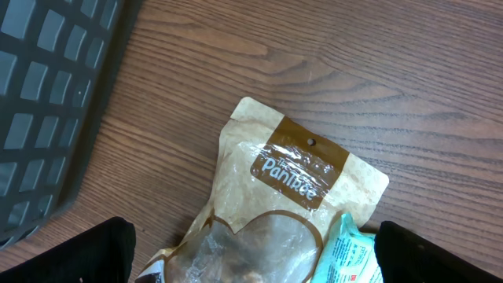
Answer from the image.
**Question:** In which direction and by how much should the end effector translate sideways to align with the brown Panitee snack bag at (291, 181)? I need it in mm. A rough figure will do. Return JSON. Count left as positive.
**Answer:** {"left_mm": -35}

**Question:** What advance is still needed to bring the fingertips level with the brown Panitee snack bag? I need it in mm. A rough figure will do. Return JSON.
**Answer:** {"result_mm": 115}

